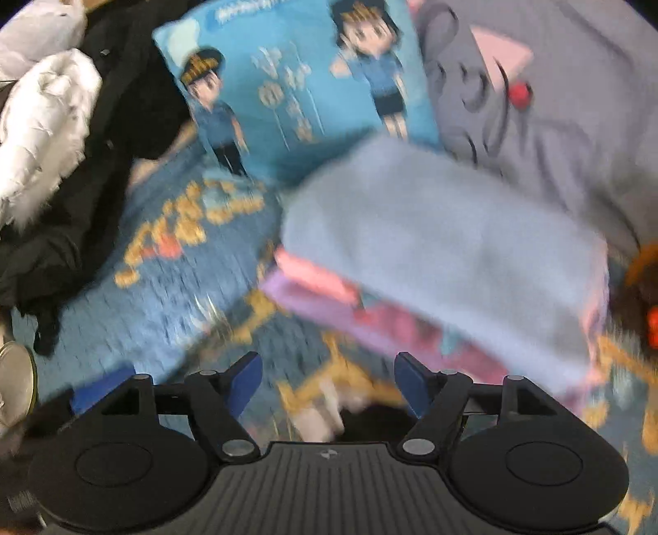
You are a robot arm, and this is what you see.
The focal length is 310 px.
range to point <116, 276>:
39.0 cm.
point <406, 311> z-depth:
24.9 cm.
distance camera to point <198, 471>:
4.7 cm.
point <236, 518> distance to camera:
3.7 cm.
